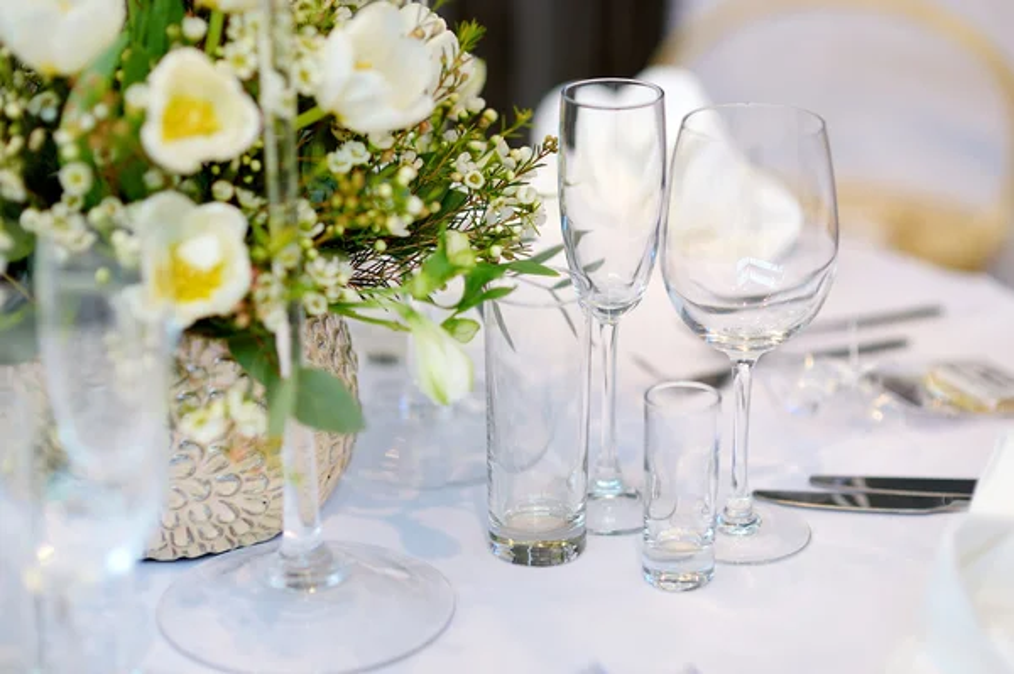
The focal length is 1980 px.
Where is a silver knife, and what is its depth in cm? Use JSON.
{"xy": [725, 372], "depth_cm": 114.9}
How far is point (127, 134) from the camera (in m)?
0.780
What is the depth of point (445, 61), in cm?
88.3
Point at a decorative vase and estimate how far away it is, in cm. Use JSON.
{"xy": [235, 462], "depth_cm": 87.6}
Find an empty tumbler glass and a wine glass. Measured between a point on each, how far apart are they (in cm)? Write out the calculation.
Empty tumbler glass: at (680, 483), depth ≈ 87.3 cm
Wine glass: at (751, 267), depth ≈ 91.3 cm
Offset in the image plane ≈ 10.3 cm
Depth offset = 91.3 - 87.3 = 4.0 cm
Total distance = √(offset in the image plane² + depth offset²) = √(10.3² + 4.0²) = 11.0 cm
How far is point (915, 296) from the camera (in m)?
1.290
